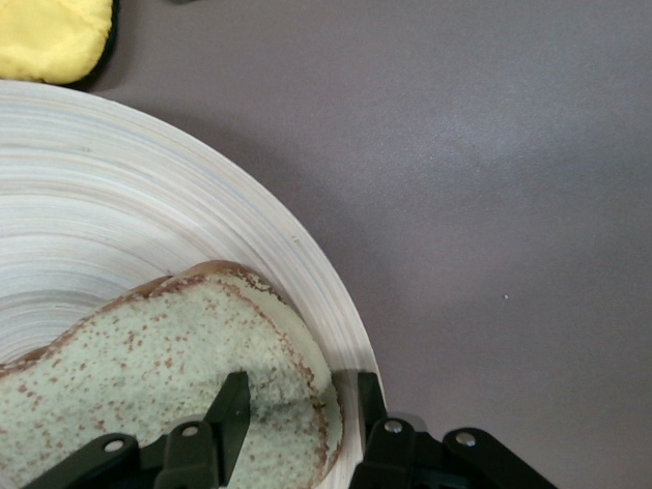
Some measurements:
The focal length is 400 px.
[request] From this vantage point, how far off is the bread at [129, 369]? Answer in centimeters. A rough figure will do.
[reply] about 16 centimeters
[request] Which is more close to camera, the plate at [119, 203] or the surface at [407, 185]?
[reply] the plate at [119, 203]
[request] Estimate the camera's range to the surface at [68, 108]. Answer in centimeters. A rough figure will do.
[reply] about 14 centimeters
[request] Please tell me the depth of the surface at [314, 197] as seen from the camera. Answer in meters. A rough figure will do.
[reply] about 0.19 meters
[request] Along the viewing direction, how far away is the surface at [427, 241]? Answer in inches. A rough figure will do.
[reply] about 8 inches
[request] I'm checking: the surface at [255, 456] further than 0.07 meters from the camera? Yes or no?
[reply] yes
